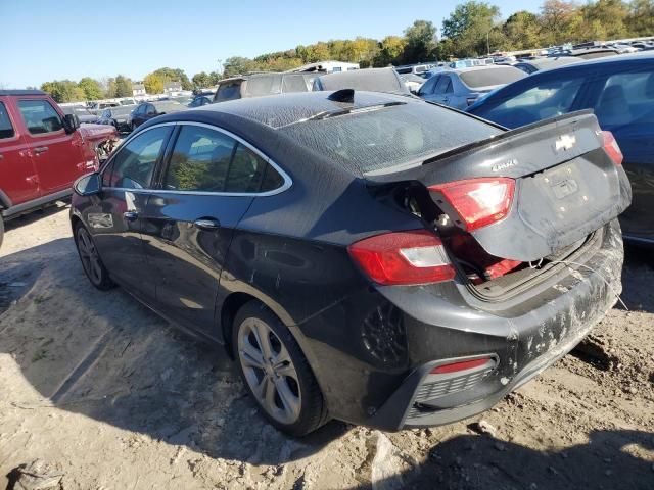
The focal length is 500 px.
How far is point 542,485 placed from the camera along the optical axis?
6.84ft

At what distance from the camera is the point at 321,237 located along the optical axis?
2.05m

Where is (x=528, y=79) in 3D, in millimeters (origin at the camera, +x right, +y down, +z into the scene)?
(1922, -1581, 4797)

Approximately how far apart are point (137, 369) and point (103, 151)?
896 centimetres

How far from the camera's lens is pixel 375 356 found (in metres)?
1.93

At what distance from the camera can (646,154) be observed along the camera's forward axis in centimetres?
364

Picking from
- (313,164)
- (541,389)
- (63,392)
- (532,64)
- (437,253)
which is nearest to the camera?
(437,253)

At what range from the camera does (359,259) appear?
1916 millimetres

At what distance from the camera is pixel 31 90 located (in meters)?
7.62

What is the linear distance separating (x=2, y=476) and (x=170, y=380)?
960mm

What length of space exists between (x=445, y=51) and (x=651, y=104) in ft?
238

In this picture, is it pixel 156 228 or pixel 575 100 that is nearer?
pixel 156 228

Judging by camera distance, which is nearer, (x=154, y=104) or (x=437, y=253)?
(x=437, y=253)

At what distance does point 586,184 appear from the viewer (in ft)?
7.80

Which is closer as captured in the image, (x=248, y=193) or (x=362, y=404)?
(x=362, y=404)

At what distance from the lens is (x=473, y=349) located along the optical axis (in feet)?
6.21

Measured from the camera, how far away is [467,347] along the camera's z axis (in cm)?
189

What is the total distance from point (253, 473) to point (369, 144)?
1.68 metres

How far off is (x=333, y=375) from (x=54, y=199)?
703cm

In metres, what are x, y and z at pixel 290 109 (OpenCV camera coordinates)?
(-0.20, -0.75, 2.81)

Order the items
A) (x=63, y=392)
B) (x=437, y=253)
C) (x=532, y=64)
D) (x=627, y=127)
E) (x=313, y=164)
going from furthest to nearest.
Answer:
(x=532, y=64) → (x=627, y=127) → (x=63, y=392) → (x=313, y=164) → (x=437, y=253)

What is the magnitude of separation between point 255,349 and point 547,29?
7773cm

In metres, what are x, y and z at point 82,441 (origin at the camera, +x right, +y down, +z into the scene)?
(-1.34, 1.08, 2.76)
